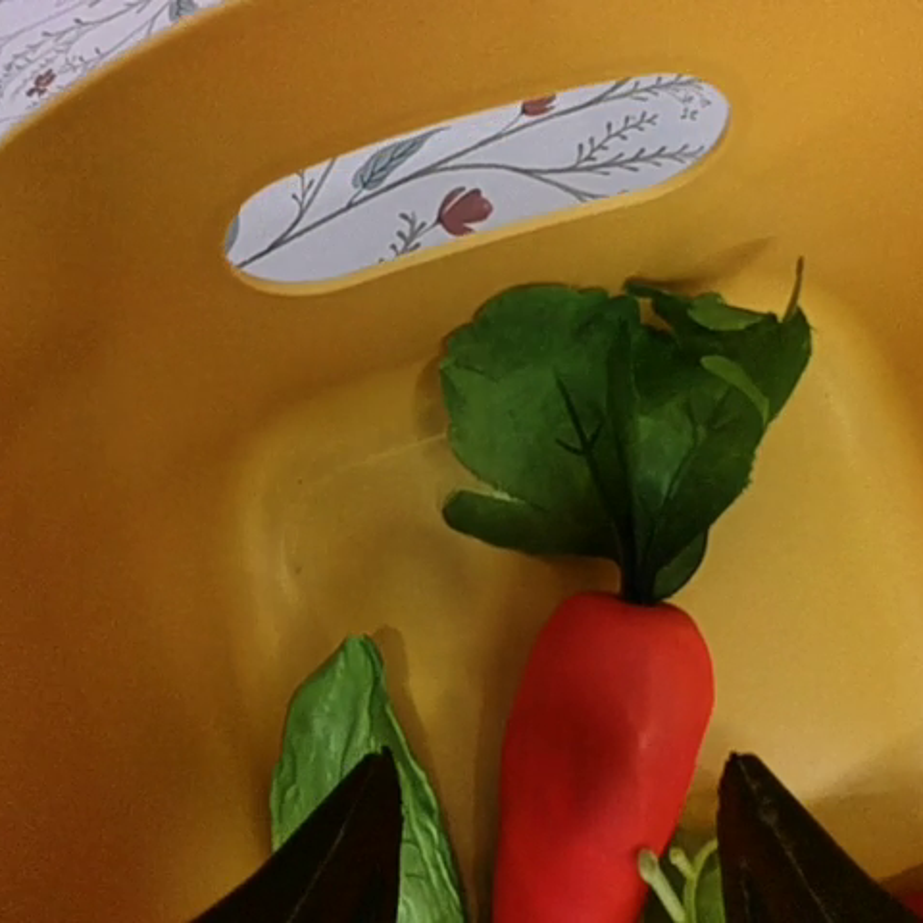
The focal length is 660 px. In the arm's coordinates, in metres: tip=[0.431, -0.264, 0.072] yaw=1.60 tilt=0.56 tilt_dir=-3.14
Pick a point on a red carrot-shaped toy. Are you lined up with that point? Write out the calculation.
Red carrot-shaped toy: at (602, 712)
Spot straight below the gripper: (559, 739)
Error right in the picture ≈ 0.008 m
Error up in the picture ≈ 0.006 m
Picture right, in the arm's axes = (cos(yaw), sin(yaw)) = (cos(1.60), sin(1.60)) = (-0.029, 1.000)
Picture up, in the arm's axes = (-sin(yaw), cos(yaw)) = (-1.000, -0.029)
Move = error right · picture right + error up · picture up = 0.008 · (-0.029, 1.000) + 0.006 · (-1.000, -0.029) = (-0.006, 0.008) m
Target = tip + move = (0.431, -0.264) + (-0.006, 0.008) = (0.425, -0.256) m
Distance to move = √((-0.006)² + 0.008²) = 0.010 m
Lined up (within 0.02 m)? 0.010 < 0.02, so yes
